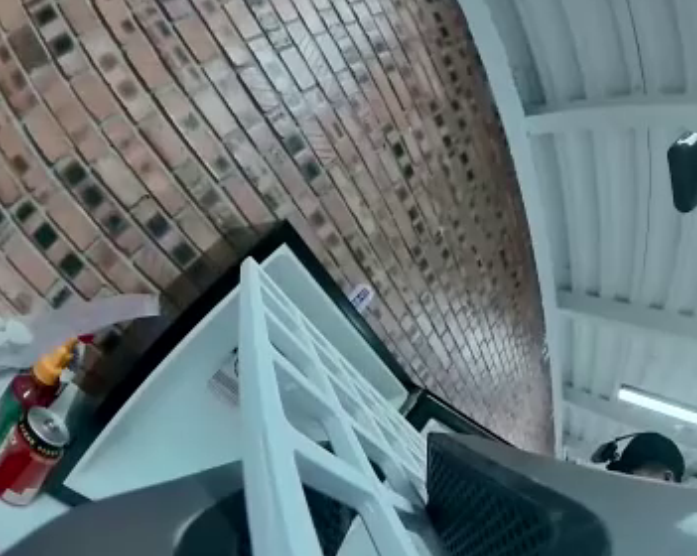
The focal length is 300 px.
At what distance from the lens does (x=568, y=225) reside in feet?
5.970

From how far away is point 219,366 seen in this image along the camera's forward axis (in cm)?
54.9

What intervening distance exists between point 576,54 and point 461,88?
792 millimetres

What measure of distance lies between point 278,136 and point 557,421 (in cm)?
450.4

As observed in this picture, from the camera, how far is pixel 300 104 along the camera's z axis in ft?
2.319

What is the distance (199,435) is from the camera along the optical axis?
1.743 ft

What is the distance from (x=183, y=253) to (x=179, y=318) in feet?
1.146

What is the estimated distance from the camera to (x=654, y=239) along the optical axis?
4.455 ft

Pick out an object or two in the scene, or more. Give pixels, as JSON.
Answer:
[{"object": "shelf", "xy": [310, 394]}]

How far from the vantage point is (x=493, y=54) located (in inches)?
44.29

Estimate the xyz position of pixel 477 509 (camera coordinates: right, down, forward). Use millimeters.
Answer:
(34, 63, 63)

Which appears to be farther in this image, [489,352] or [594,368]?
[594,368]

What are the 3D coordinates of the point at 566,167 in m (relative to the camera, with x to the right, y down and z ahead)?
(1.354, -0.725, 1.558)

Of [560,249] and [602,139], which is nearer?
[602,139]

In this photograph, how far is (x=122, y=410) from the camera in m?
0.290

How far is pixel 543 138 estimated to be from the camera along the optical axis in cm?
154.6

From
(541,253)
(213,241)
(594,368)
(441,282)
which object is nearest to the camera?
(213,241)

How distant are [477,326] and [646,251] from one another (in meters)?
1.417
